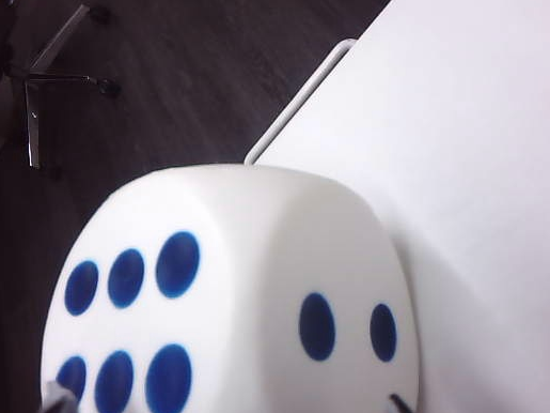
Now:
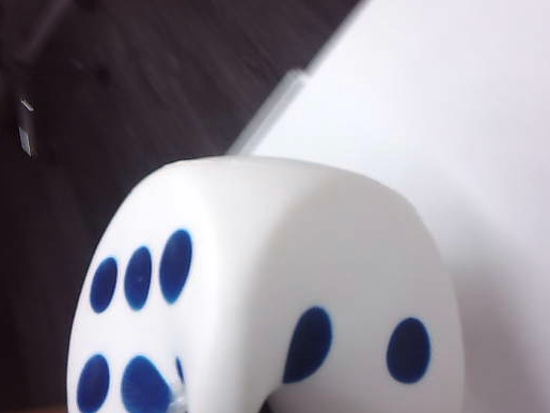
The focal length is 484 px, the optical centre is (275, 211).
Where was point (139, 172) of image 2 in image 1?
hidden
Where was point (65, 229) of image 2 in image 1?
[61, 244]
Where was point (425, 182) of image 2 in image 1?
[538, 153]
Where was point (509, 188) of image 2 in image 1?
out of view
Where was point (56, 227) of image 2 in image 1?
[51, 241]
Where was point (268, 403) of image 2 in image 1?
moved
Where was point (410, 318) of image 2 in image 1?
moved
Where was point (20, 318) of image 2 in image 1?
[6, 335]
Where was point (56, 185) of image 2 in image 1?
[55, 198]
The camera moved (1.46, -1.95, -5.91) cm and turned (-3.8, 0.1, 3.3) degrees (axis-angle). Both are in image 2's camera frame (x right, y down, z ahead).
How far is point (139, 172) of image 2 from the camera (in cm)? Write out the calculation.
Match in image 1: hidden, so can't triangulate
Depth by eye ≈ 149.6 cm
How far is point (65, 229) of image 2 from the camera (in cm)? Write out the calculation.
Match in image 1: (61, 244)
Lens distortion: small
Without the rotation = (61, 244) rotated by (3.8, -0.1, -3.3) degrees = (62, 224)
Shift in y = 224 - 229 = -5 px, too small to triangulate
Depth by eye ≈ 172.0 cm
